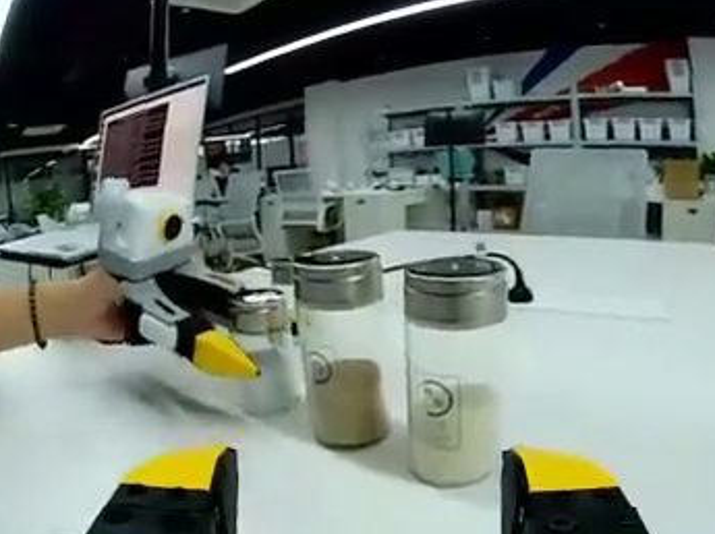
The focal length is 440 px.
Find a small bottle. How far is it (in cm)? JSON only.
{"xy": [452, 292], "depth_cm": 20.4}
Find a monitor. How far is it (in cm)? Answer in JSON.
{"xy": [154, 131], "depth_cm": 70.3}
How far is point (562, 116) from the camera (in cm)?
462.5
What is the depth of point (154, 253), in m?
0.31
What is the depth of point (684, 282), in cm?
56.3
